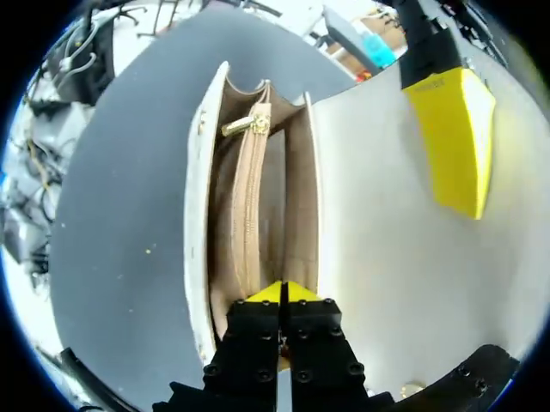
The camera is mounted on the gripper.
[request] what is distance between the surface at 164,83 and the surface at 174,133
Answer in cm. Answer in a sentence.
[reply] The surface at 174,133 lies at a distance from the surface at 164,83 of about 9.3 centimeters.
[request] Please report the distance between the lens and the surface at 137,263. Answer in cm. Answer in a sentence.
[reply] From where the picture was taken, the surface at 137,263 is about 14.4 centimeters away.
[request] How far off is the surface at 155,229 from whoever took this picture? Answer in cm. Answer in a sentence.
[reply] Relative to the camera, the surface at 155,229 sits at a depth of 16.1 centimeters.
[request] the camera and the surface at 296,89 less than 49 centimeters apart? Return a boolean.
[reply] true
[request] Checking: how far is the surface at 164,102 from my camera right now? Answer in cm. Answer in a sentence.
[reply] The surface at 164,102 lies at roughly 16.9 centimeters from the camera.
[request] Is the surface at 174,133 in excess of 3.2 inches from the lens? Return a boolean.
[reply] true
